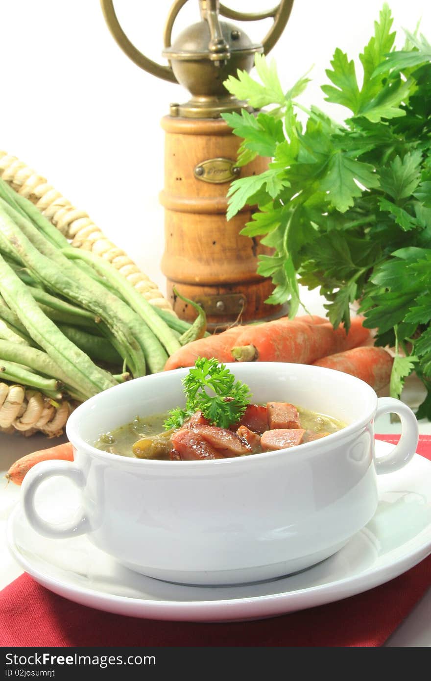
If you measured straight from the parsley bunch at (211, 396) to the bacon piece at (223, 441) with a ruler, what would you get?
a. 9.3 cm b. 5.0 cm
b
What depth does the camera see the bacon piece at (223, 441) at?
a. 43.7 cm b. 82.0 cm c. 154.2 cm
a
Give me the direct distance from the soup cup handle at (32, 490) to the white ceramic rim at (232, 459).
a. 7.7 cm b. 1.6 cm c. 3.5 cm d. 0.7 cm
a
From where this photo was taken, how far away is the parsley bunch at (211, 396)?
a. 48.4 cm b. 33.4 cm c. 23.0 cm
a
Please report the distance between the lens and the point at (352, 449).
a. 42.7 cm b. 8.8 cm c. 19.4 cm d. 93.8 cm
a
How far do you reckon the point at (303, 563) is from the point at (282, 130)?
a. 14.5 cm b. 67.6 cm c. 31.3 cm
c
